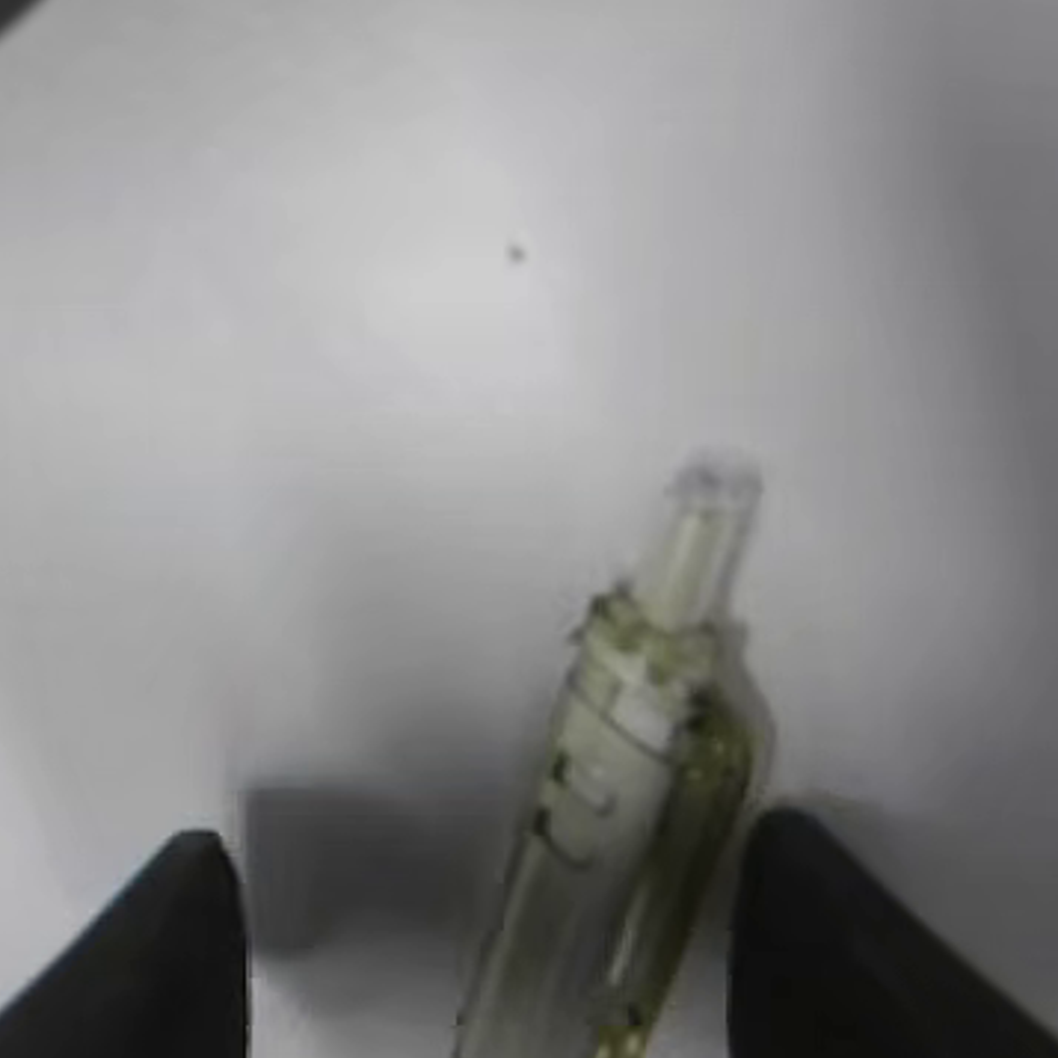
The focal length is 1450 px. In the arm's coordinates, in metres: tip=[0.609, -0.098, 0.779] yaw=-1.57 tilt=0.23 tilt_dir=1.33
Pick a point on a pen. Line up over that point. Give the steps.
Pen: pixel (600, 875)
Going straight down, the gripper lands at: (495, 943)
Gap right in the image ≈ 0.009 m
Gap up in the image ≈ 0.011 m
Image right, in the arm's axes = (cos(yaw), sin(yaw)) = (cos(-1.57), sin(-1.57)) = (0.001, -1.000)
Image up, in the arm's axes = (-sin(yaw), cos(yaw)) = (1.000, 0.001)
Move = gap right · image right + gap up · image up = 0.009 · (0.001, -1.000) + 0.011 · (1.000, 0.001) = (0.011, -0.009) m
New position = tip + move = (0.609, -0.098) + (0.011, -0.009) = (0.620, -0.107) m
Distance to move = √(0.011² + (-0.009)²) = 0.014 m
Lined up before moving (within 0.02 m)? 0.014 < 0.02, so yes
